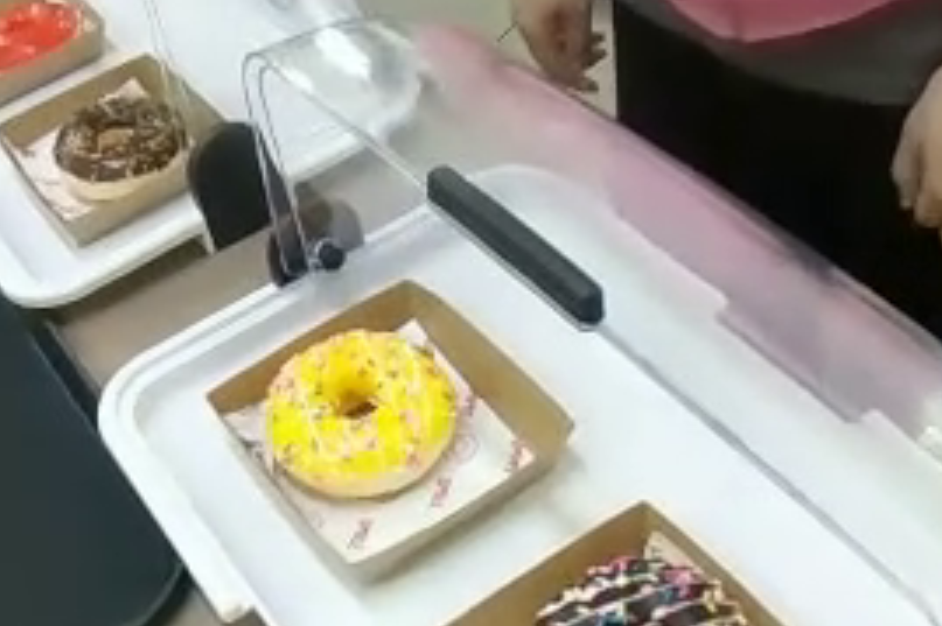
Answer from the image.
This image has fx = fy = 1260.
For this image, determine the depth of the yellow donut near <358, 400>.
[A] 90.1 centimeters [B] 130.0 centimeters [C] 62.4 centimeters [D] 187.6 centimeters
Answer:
C
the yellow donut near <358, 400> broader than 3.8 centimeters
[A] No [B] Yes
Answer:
B
